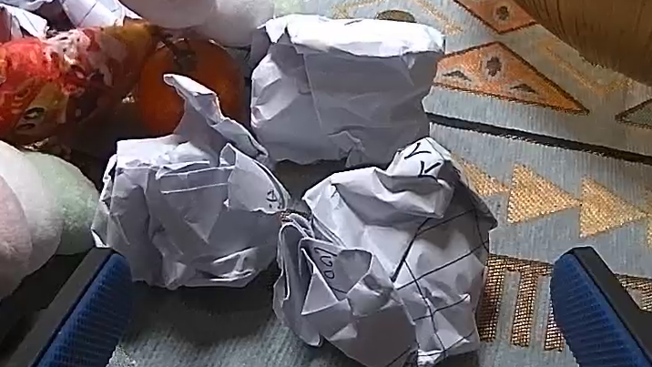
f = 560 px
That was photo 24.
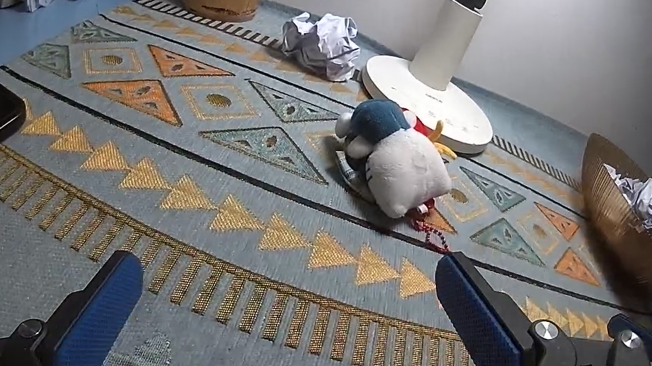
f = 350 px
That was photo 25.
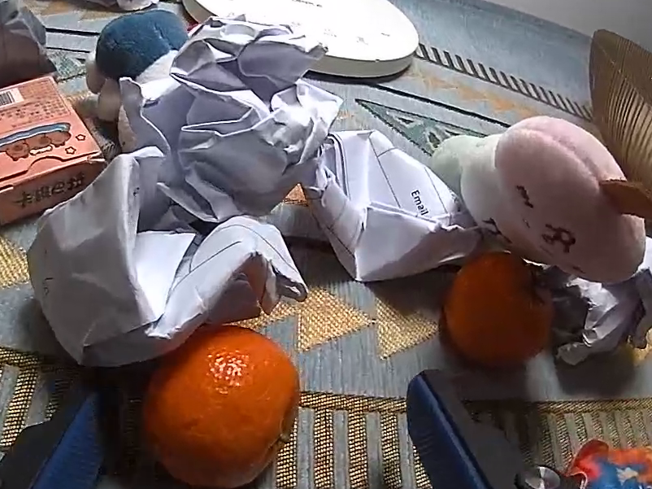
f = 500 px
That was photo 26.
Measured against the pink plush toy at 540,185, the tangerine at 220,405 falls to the left in the image.
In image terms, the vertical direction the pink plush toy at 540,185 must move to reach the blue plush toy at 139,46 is up.
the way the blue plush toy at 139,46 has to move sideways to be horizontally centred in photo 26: right.
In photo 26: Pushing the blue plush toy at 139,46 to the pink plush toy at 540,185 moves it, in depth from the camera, closer
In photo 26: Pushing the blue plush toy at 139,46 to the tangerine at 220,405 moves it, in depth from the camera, closer
